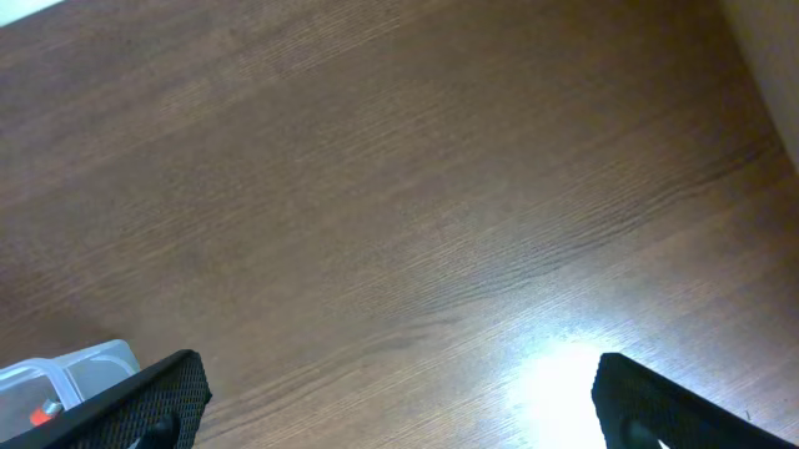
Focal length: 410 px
Does reaching the container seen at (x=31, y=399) mean moving the hand left or right?
Left
Up or down in the image to point at the container?
Down
How far should I advance the hand so its fingertips are level with the container?
18.6 cm
